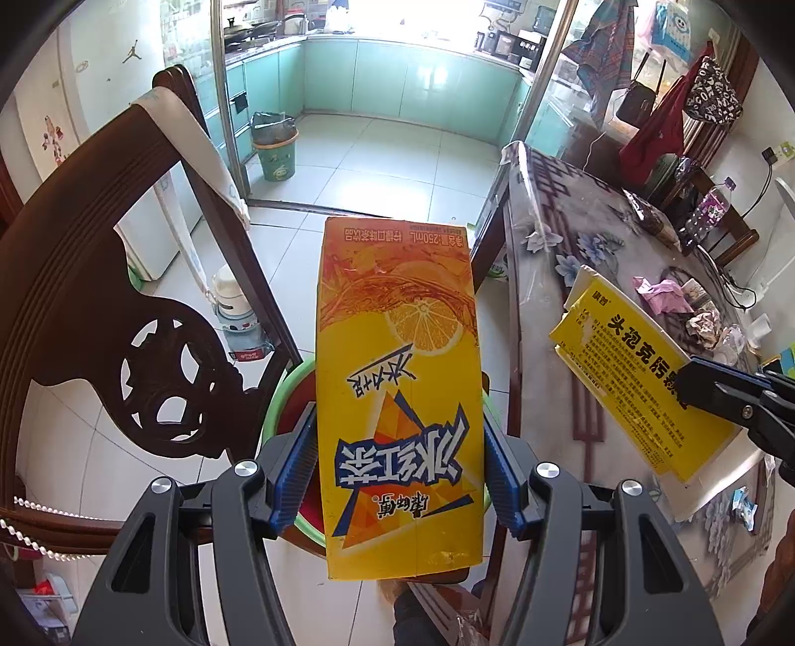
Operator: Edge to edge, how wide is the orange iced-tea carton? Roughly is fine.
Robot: 2 inches
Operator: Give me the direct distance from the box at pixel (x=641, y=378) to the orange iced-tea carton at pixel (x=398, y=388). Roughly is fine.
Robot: 4 inches
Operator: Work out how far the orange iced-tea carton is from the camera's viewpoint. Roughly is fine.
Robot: 4 inches
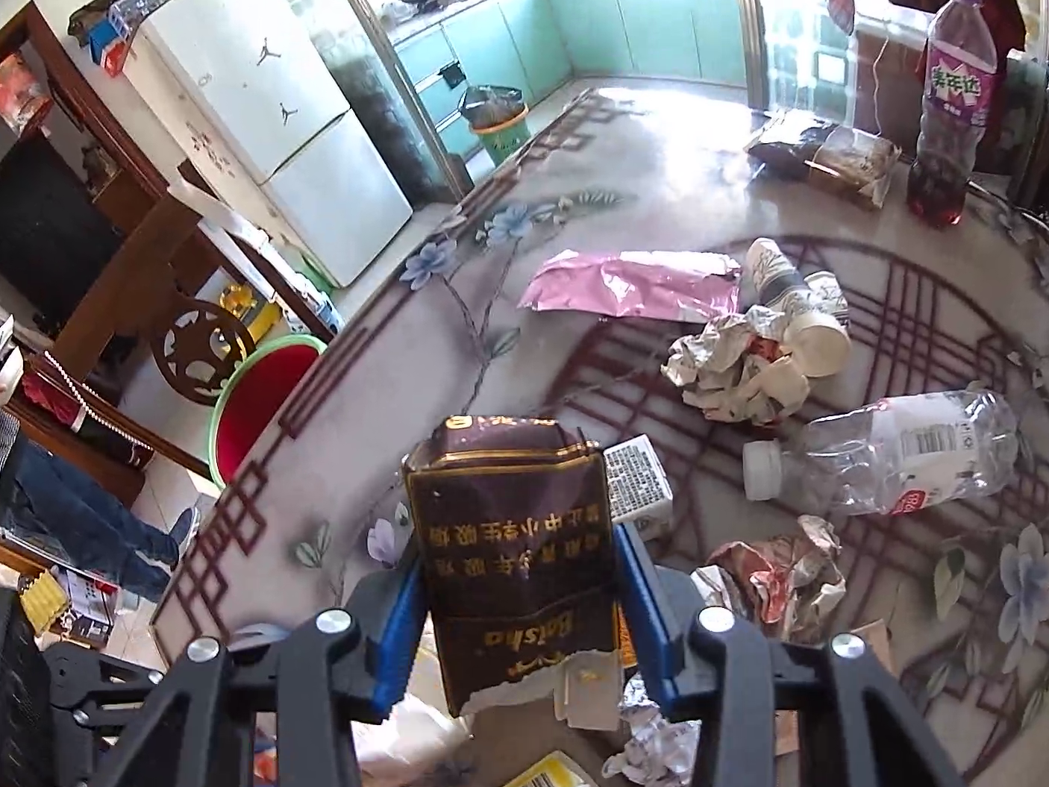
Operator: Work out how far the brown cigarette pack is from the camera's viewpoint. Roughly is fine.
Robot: 4 inches
